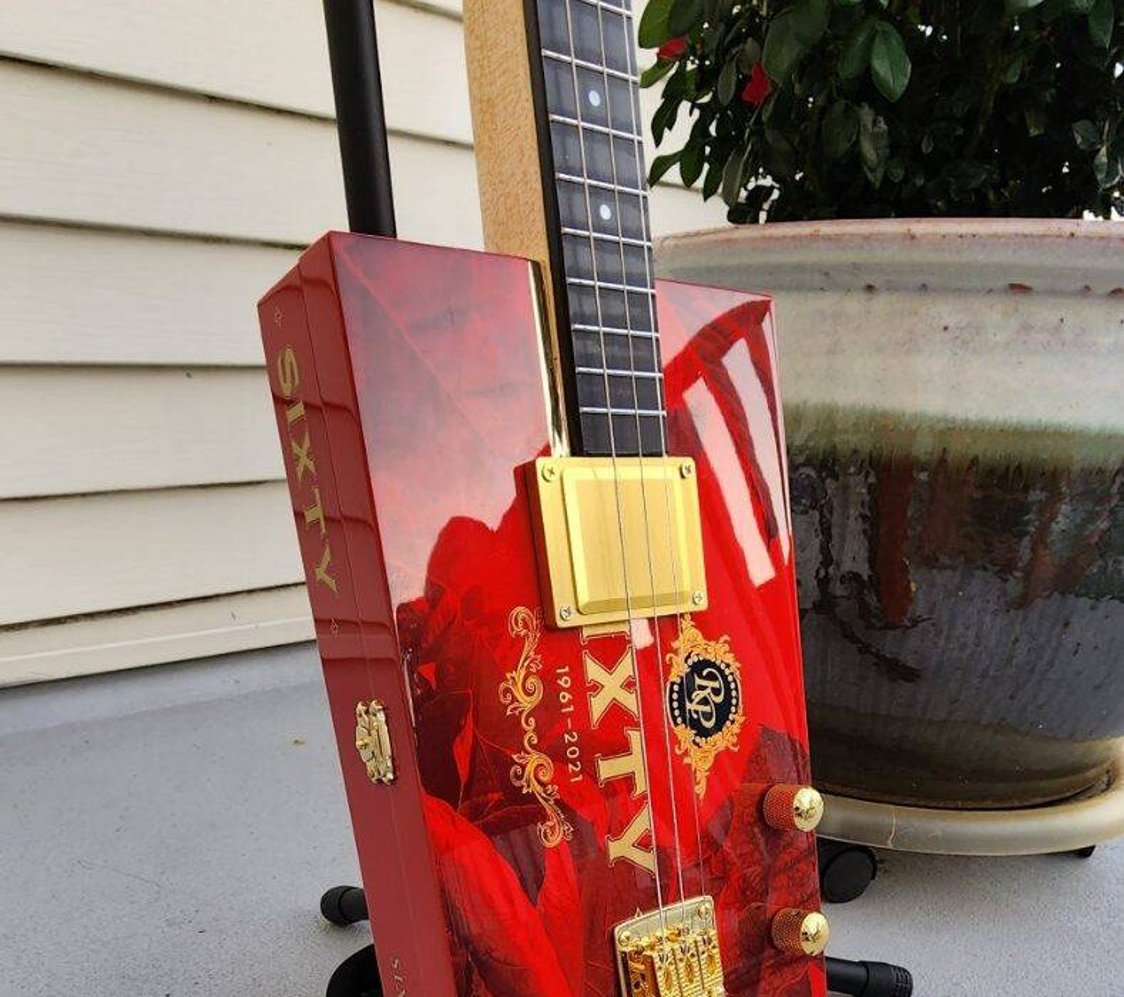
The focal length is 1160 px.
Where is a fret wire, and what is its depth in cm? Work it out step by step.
Location: (590, 66)
Opposite edges: (543, 51), (638, 80)
Size in the image = √((638 − 543)² + (80 − 51)²) = 99 px
Physical size ≈ 3.9 cm
Distance = focal length × physical size / size in the image = 1160 × 3.9 / 99 = 45.7 cm
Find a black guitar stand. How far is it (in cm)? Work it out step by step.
Location: (368, 963)
Opposite edges: (321, 912), (911, 980)
Size in the image = √((911 − 321)² + (980 − 912)²) = 594 px
Physical size ≈ 26.9 cm
Distance = focal length × physical size / size in the image = 1160 × 26.9 / 594 = 52.5 cm
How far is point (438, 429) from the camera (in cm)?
42.5
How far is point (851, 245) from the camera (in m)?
0.574
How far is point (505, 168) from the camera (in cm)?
47.8
